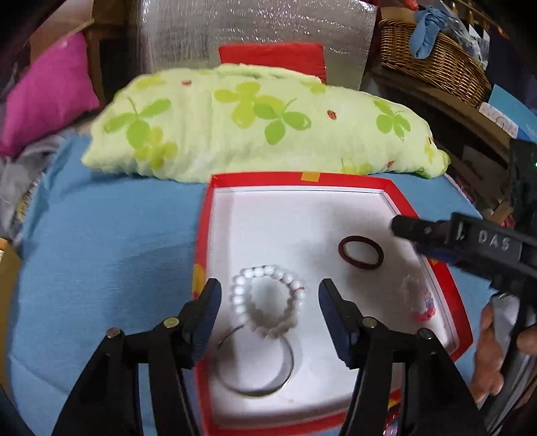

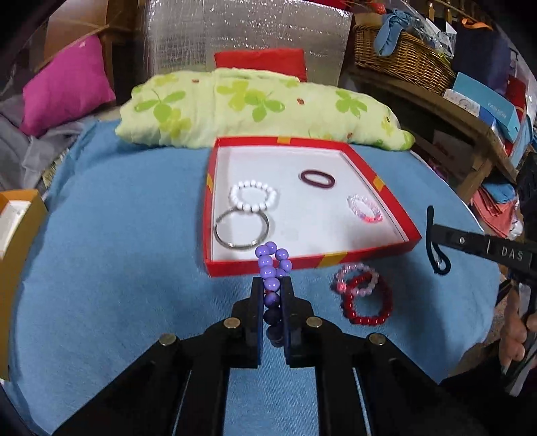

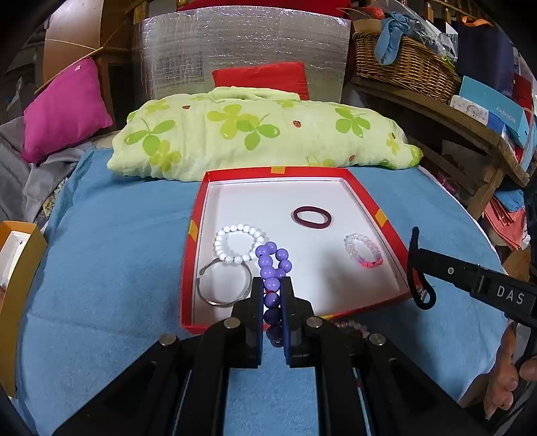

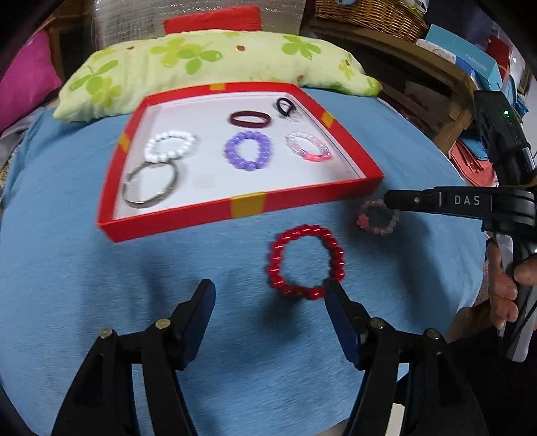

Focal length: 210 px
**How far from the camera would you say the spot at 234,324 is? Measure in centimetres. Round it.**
13 centimetres.

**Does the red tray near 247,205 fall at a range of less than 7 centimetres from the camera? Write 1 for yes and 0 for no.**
0

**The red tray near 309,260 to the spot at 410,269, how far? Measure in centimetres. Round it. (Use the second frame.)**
15 centimetres.

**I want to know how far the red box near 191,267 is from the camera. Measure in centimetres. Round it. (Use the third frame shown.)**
22 centimetres.

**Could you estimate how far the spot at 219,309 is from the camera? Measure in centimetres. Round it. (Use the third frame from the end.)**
18 centimetres.

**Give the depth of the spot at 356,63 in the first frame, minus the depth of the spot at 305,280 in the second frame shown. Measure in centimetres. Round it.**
40 centimetres.

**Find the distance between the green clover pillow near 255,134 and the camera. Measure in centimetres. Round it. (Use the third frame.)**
38 centimetres.

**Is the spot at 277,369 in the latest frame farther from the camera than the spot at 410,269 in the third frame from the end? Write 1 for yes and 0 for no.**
0

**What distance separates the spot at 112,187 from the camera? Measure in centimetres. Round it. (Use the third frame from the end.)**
28 centimetres.

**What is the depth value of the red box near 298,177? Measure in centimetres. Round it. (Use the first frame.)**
26 centimetres.

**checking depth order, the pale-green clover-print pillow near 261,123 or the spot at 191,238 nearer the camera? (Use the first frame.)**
The spot at 191,238.

